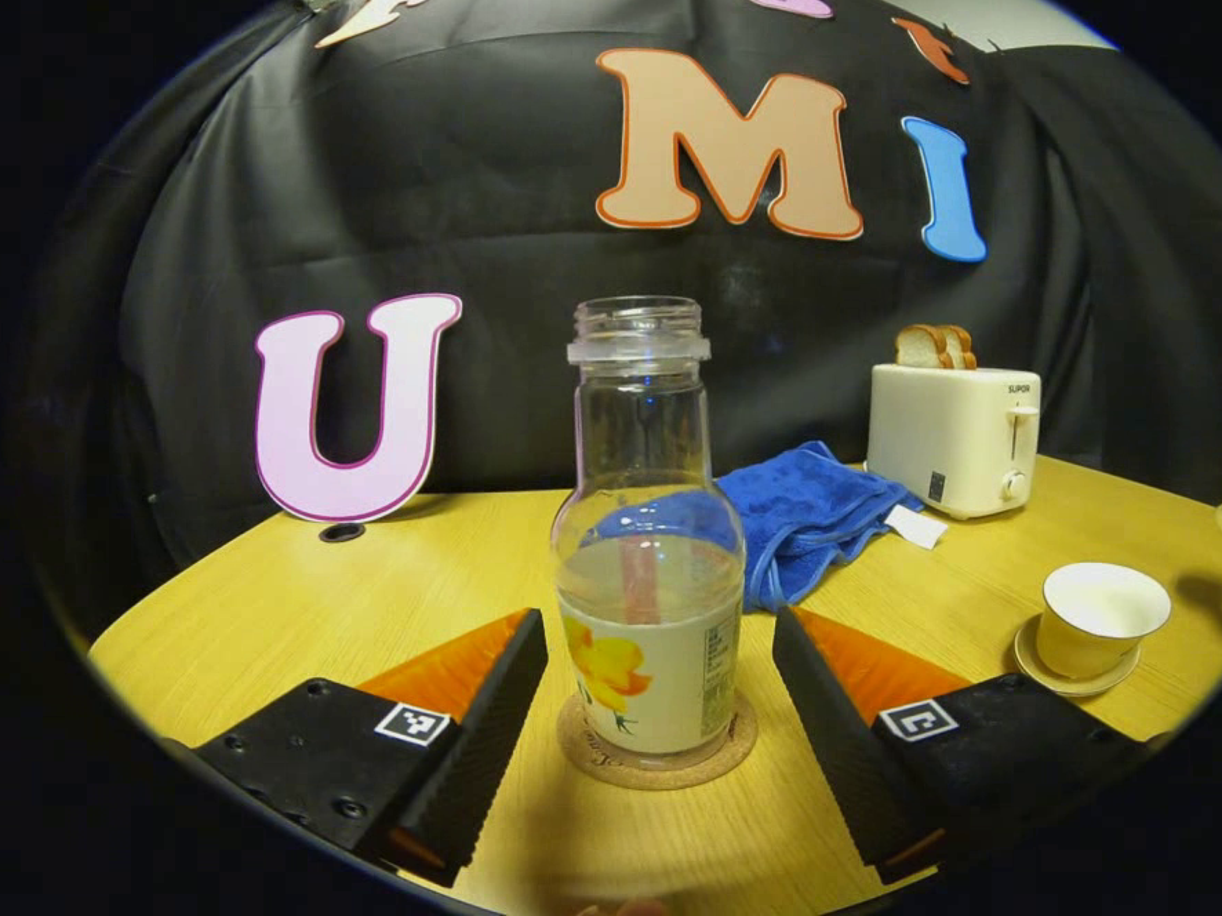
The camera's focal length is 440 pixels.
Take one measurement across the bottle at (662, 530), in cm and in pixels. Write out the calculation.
Actual span ≈ 5.1 cm
Opposite edges: (551, 542), (738, 522)
Span in pixels = sqrt((738 - 551)^2 + (542 - 522)^2) = 188 px
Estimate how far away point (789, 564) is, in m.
0.300
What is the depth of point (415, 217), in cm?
45.2
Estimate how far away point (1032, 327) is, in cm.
62.8
